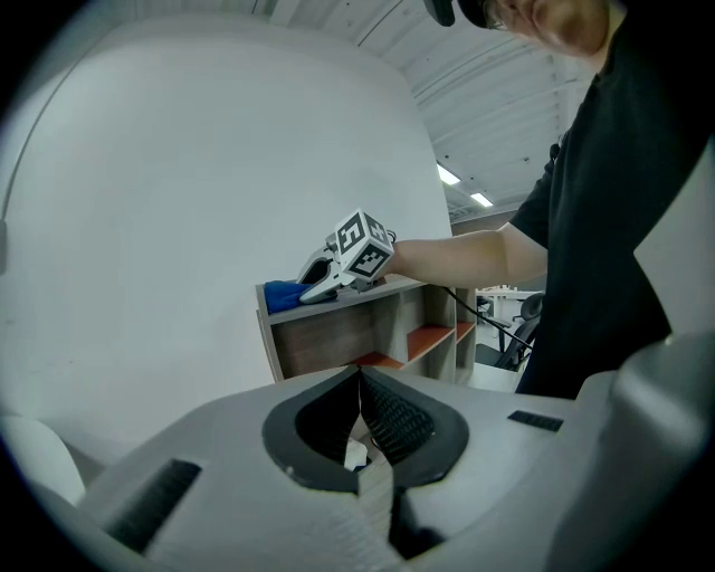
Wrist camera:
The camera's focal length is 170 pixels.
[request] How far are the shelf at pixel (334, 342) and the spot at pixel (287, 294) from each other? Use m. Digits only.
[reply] 0.217
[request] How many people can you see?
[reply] You can see one person in view.
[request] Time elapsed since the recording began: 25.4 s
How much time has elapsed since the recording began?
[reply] 25.4 s
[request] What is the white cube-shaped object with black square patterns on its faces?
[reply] A fiducial marker cube
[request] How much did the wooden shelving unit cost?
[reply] Can't tell from the photo
